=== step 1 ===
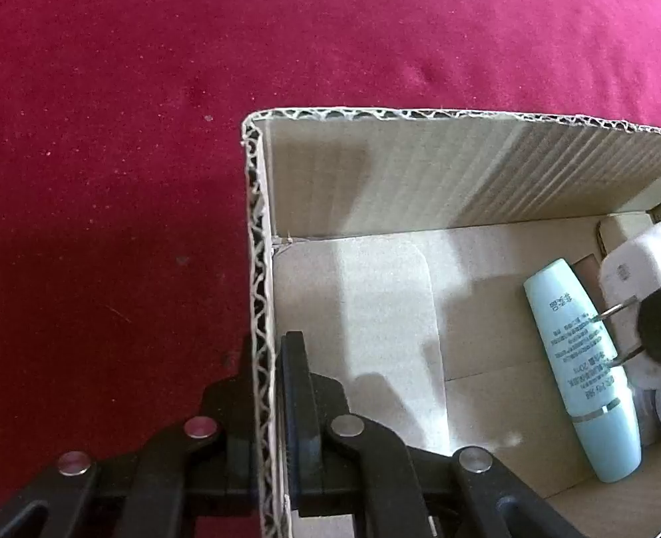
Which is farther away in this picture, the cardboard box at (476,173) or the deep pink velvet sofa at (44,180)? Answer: deep pink velvet sofa
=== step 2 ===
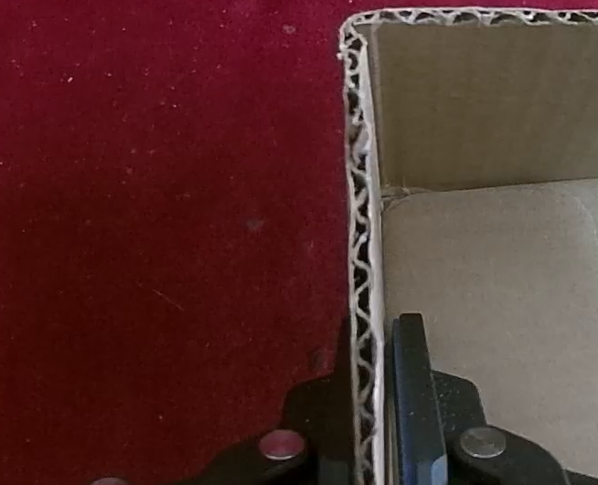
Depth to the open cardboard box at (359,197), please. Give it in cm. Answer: 7.4
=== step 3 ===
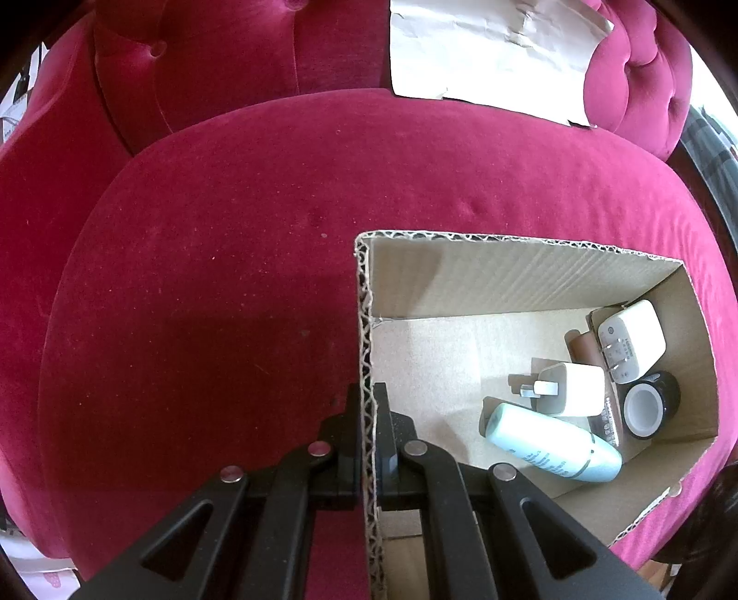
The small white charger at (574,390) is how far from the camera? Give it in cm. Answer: 10.4
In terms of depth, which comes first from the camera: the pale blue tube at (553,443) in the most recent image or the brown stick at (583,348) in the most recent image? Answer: pale blue tube
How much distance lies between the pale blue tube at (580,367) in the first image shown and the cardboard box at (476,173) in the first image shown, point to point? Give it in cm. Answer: 7.6
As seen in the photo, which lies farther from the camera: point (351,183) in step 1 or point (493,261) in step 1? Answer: point (493,261) in step 1
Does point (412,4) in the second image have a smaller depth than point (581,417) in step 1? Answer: No.
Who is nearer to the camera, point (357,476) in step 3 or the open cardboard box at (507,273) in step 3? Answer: point (357,476) in step 3
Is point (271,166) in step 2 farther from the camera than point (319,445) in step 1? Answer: Yes.
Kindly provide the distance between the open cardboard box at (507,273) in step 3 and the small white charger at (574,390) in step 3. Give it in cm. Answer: 6.6
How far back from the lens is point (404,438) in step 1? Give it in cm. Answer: 12.7
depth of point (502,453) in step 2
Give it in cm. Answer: 7.4
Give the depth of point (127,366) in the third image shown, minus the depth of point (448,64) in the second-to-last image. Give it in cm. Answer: 4.1
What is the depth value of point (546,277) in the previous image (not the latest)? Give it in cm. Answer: 12.9
